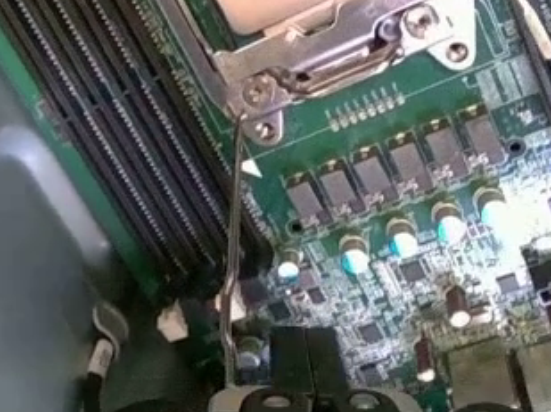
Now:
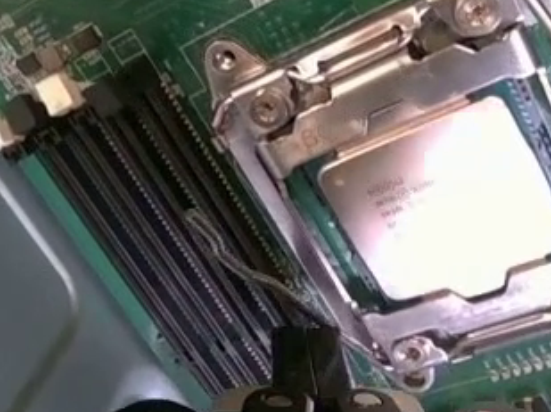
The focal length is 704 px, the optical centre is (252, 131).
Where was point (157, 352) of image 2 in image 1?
[39, 121]
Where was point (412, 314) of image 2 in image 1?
[256, 51]
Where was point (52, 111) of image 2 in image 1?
out of view
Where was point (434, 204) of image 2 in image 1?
out of view
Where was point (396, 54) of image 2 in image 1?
out of view
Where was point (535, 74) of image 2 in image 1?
out of view
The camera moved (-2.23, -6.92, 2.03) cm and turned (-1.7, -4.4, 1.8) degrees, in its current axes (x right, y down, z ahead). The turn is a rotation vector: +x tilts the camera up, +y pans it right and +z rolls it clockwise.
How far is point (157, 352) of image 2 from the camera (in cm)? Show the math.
Same point in image 1: (39, 121)
Lens distortion: small
Without the rotation = (39, 121) rotated by (1.7, 4.4, -1.8) degrees = (96, 106)
Shift in y = 106 − 352 = -246 px
Pixels from centre = 106 − 131 = -25 px
Depth = (focal length × move down − pixels from centre × move ahead) ÷ shift = (704 × (-6.92) − (-25) × 2.03) ÷ (-246) = (-4871.68 − (-50.75)) ÷ (-246) = -4820.93 ÷ (-246) = 19.6 cm
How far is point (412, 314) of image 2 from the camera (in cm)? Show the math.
Same point in image 1: (256, 51)
Lens distortion: small
Without the rotation = (256, 51) rotated by (1.7, 4.4, -1.8) degrees = (307, 29)
Shift in y = 29 − 314 = -285 px
Pixels from centre = 29 − 131 = -102 px
Depth = (focal length × move down − pixels from centre × move ahead) ÷ shift = (704 × (-6.92) − (-102) × 2.03) ÷ (-285) = (-4871.68 − (-207.06)) ÷ (-285) = -4664.62 ÷ (-285) = 16.4 cm
